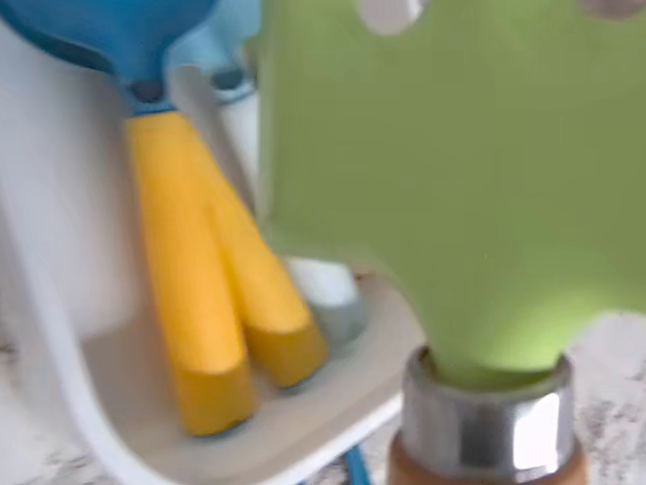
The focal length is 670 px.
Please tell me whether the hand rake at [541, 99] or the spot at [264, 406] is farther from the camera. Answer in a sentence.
The spot at [264, 406] is further away.
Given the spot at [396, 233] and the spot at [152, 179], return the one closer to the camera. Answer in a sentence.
That would be the spot at [396, 233].
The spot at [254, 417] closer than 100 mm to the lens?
no
